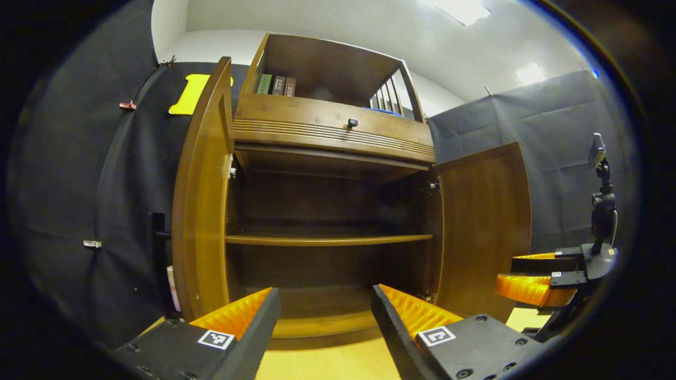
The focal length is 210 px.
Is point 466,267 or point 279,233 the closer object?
point 466,267

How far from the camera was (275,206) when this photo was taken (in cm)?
70.1

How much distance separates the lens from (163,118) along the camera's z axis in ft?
2.081

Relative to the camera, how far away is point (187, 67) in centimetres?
71.0

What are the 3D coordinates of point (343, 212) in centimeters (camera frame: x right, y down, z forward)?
(2.1, 10.1, 79.5)

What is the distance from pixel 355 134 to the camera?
0.499 m

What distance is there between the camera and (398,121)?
22.05 inches

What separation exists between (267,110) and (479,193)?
57.1 cm

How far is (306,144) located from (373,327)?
0.598m

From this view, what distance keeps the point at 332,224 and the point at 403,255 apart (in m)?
0.298

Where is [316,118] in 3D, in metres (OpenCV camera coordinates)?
(-0.051, -0.202, 0.474)

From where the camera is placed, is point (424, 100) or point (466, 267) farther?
point (424, 100)

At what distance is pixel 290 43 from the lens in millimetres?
588

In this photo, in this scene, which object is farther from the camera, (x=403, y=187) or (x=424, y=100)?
(x=424, y=100)

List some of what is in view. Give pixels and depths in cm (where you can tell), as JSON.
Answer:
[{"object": "pale wooden tabletop", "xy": [324, 373]}, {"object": "small dark knob", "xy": [353, 123], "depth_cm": 48.4}]

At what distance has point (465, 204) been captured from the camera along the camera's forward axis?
463 millimetres

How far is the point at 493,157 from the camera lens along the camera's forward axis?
38.7cm

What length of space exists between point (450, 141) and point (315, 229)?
117.0 cm
